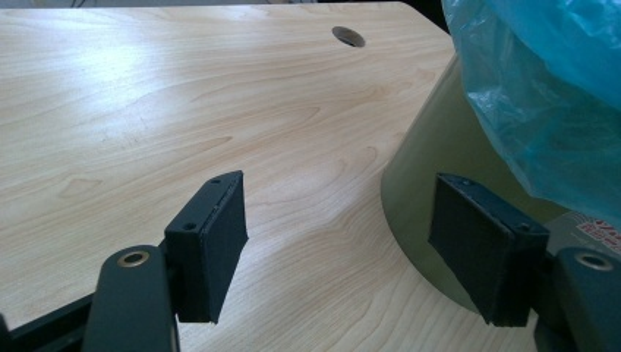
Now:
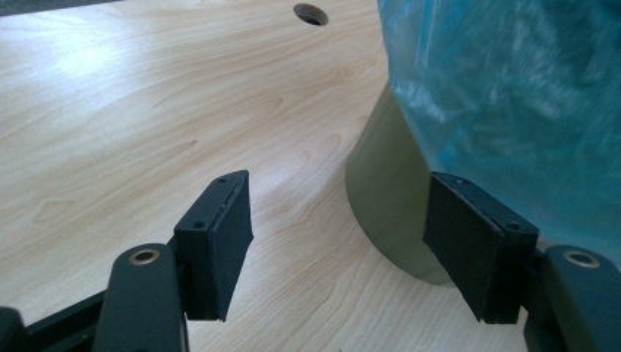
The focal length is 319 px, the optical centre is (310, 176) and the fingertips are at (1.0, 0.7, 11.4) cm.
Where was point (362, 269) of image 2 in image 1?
[401, 287]
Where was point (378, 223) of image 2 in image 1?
[416, 242]
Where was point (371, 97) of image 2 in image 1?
[408, 116]
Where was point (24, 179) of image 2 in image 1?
[55, 153]
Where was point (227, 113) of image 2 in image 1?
[264, 115]
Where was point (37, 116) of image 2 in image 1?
[77, 96]
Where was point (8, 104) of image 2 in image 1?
[51, 83]
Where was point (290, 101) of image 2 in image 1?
[327, 111]
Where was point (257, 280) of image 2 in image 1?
[286, 286]
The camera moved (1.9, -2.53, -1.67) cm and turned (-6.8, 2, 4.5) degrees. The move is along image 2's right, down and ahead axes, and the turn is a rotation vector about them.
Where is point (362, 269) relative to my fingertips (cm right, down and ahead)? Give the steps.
In image 1: (401, 287)
Lens distortion: small
Without the rotation = (401, 287) rotated by (6.8, -2, -4.5) degrees = (393, 239)
Shift in x = 393 - 362 = 31 px
Pixels from centre = 393 - 310 = 83 px
Depth = (focal length * move right - pixels from centre * move ahead) / shift = (319 * 1.9 - 83 * (-1.67)) / 31 = (606.1 - (-138.61)) / 31 = 744.71 / 31 = 24.0 cm
Right of the camera = (x - centre x) * depth / focal length = (362 - 310) * 24.0 / 319 = 3.9 cm
Down from the camera = (y - centre y) * depth / focal length = (269 - 176) * 24.0 / 319 = 7.0 cm
From the fingertips = (right, down, depth) - fingertips = (3.9, 7.0, 24.0) - (1.0, 0.7, 11.4) = (2.9, 6.3, 12.6) cm
Is that point where the fingertips would close? no
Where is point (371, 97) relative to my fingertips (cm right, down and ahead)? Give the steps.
In image 1: (408, 116)
Lens distortion: small
Without the rotation = (408, 116) rotated by (6.8, -2, -4.5) degrees = (392, 69)
Shift in y = 69 - 97 = -28 px
Pixels from centre = 69 - 176 = -107 px
Depth = (focal length * move down - pixels from centre * move ahead) / shift = (319 * (-2.53) - (-107) * (-1.67)) / (-28) = (-807.07 - 178.69) / (-28) = -985.76 / (-28) = 35.2 cm
Right of the camera = (x - centre x) * depth / focal length = (371 - 310) * 35.2 / 319 = 6.7 cm
Down from the camera = (y - centre y) * depth / focal length = (97 - 176) * 35.2 / 319 = -8.7 cm
From the fingertips = (right, down, depth) - fingertips = (6.7, -8.7, 35.2) - (1.0, 0.7, 11.4) = (5.7, -9.4, 23.8) cm
Is that point where the fingertips would close? no
